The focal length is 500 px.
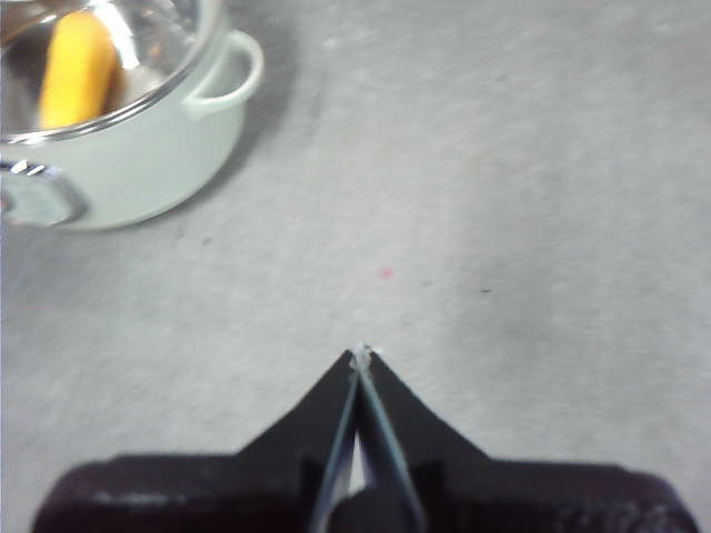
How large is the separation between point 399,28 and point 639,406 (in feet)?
1.472

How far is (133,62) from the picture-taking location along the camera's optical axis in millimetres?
462

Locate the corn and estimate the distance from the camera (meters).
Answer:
[77,68], 0.391 meters

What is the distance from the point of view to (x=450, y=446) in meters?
0.083

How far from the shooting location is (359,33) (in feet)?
1.808

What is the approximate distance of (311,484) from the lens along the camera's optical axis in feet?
0.213

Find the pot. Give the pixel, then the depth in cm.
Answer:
(144, 144), 35.0 cm

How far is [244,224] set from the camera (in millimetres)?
451

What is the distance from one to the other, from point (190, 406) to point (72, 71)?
10.83 inches

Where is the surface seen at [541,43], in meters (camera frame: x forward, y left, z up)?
(0.568, -0.200, 0.250)

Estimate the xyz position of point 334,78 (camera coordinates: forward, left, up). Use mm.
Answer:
(524, 31, 195)

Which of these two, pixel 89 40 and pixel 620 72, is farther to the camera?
pixel 620 72

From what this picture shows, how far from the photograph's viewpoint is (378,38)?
551mm

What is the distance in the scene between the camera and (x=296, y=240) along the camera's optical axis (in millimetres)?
449

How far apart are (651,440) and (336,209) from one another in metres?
0.327

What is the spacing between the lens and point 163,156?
0.371 metres

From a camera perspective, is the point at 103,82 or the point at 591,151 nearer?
the point at 103,82

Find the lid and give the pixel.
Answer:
(133, 50)

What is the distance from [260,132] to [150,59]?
116 mm

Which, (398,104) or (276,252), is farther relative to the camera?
(398,104)
